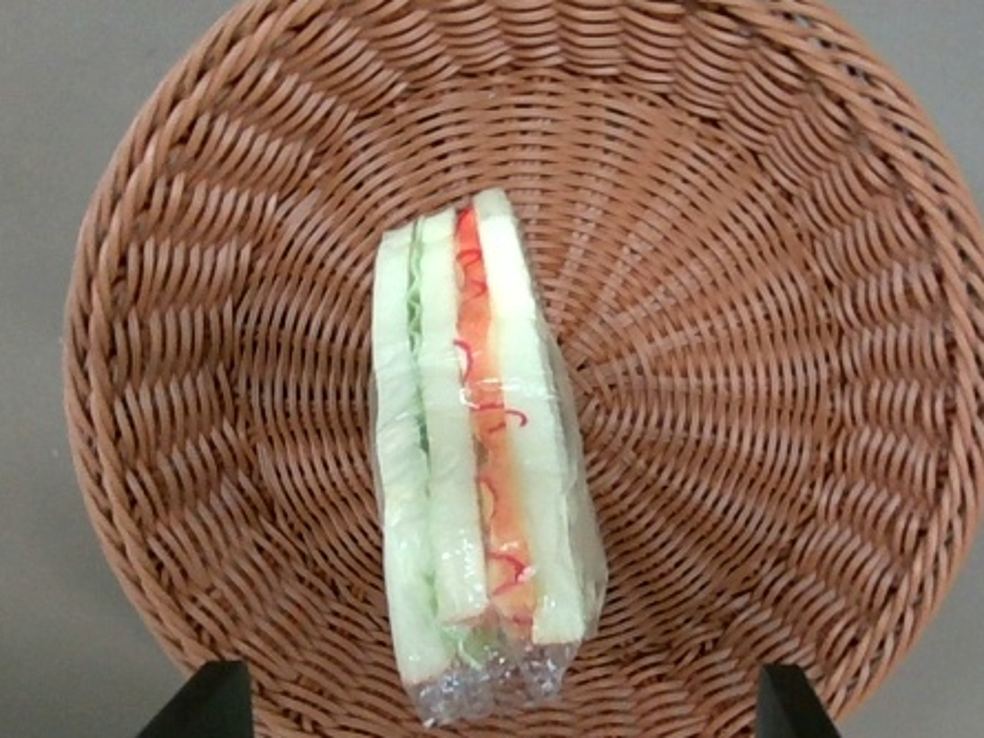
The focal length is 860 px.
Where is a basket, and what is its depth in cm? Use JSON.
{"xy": [752, 230], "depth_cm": 29.4}
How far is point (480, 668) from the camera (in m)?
0.20
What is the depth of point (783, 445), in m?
0.31
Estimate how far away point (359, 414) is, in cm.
30.5
